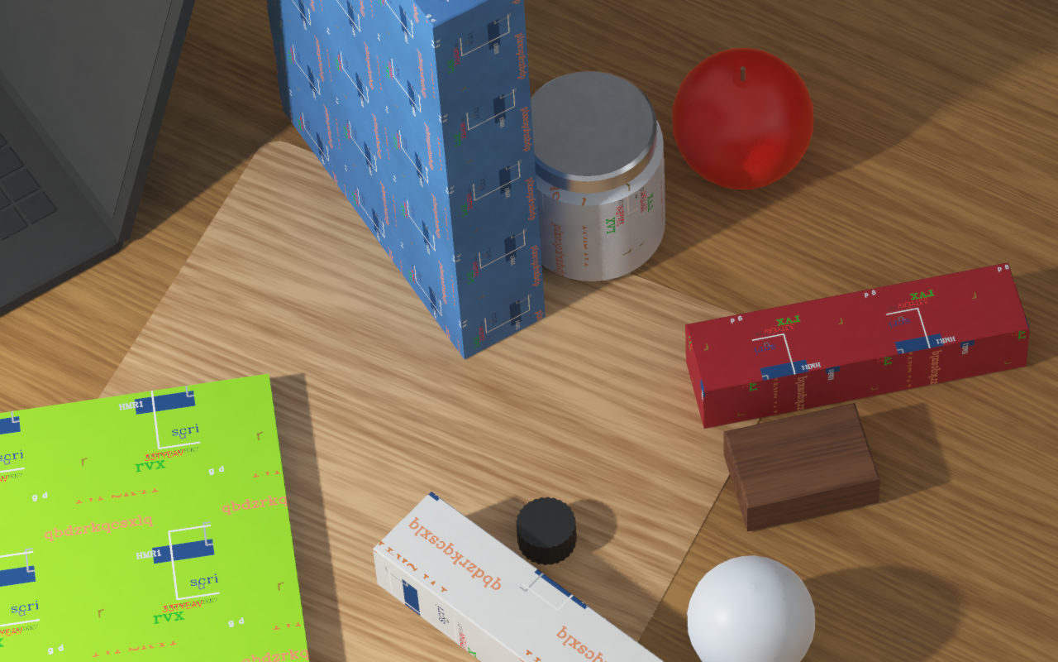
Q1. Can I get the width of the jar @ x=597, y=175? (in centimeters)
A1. 7 centimetres

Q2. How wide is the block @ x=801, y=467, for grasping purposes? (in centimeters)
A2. 8 centimetres

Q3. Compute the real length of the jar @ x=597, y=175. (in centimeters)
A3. 12 centimetres

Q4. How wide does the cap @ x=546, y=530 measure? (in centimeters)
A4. 3 centimetres

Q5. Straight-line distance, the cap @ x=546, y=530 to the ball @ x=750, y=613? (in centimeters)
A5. 14 centimetres

